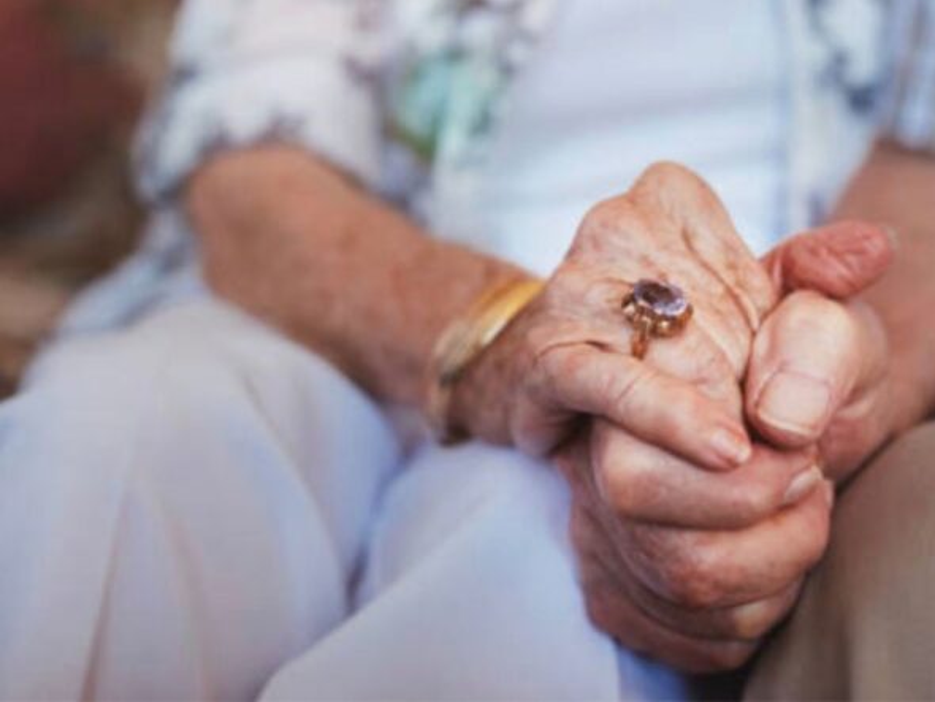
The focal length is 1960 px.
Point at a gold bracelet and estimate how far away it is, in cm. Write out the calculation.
Pixel: (469, 349)
Opposite edges: (428, 425), (514, 279)
Span in the image = sqrt((514 - 428)^2 + (425 - 279)^2) = 169 px
True span ≈ 5.2 cm
Distance from the camera = focal length * true span / span in the image = 1960 * 5.2 / 169 = 60.3 cm
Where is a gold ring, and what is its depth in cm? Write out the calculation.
Pixel: (655, 312)
Opposite edges: (631, 354), (675, 287)
Span in the image = sqrt((675 - 631)^2 + (354 - 287)^2) = 80 px
True span ≈ 2.1 cm
Distance from the camera = focal length * true span / span in the image = 1960 * 2.1 / 80 = 51.5 cm
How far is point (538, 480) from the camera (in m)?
0.580
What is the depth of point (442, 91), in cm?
71.9
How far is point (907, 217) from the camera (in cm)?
70.8
